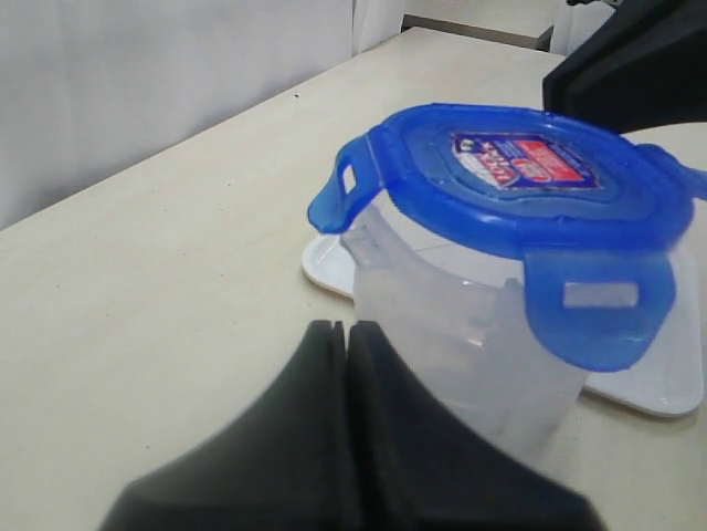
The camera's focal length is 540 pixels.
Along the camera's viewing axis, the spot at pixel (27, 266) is 37 cm out.
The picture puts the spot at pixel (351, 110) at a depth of 64 cm.
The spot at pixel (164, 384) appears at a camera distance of 29 cm.
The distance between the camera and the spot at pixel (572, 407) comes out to 30 cm.
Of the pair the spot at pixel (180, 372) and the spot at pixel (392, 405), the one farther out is the spot at pixel (180, 372).
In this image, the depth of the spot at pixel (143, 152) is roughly 51 cm.
